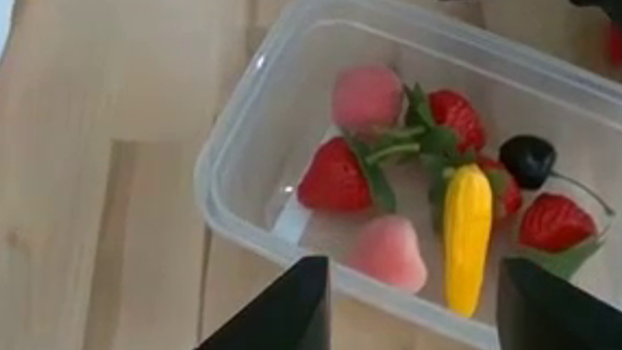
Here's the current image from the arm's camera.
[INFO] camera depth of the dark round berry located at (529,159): 30.0 cm
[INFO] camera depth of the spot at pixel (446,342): 28.7 cm
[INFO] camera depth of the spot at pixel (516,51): 28.8 cm
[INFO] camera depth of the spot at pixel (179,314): 28.9 cm
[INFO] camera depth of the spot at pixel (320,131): 32.6 cm
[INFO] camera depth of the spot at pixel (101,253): 29.9 cm
